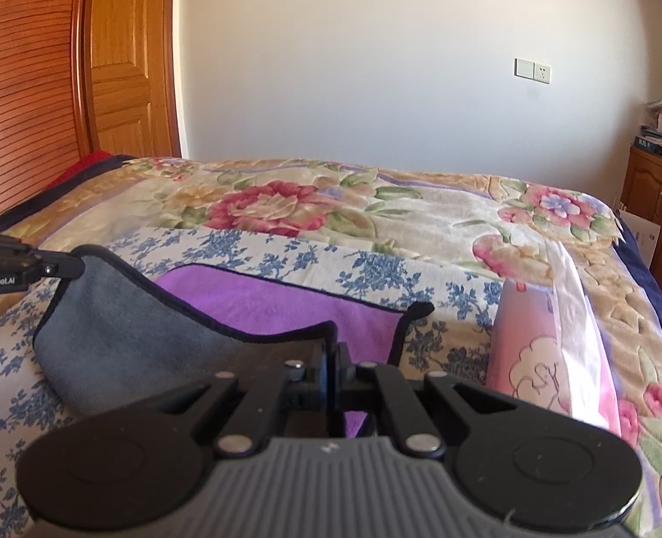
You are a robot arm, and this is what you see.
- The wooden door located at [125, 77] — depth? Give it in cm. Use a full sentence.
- The wooden door located at [125, 77] appears at a camera distance of 119.8 centimeters.
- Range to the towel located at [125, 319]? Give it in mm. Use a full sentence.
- Looking through the camera, the towel located at [125, 319] is about 185 millimeters away.
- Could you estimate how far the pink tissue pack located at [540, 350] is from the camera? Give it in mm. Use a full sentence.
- The pink tissue pack located at [540, 350] appears at a camera distance of 166 millimeters.
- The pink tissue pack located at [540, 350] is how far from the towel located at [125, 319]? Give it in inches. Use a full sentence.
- Taking depth into account, the towel located at [125, 319] and the pink tissue pack located at [540, 350] are 10.8 inches apart.
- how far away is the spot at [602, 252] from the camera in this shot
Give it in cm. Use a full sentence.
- The spot at [602, 252] lies at roughly 44.1 centimeters from the camera.
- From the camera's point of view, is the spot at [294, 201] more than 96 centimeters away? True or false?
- False
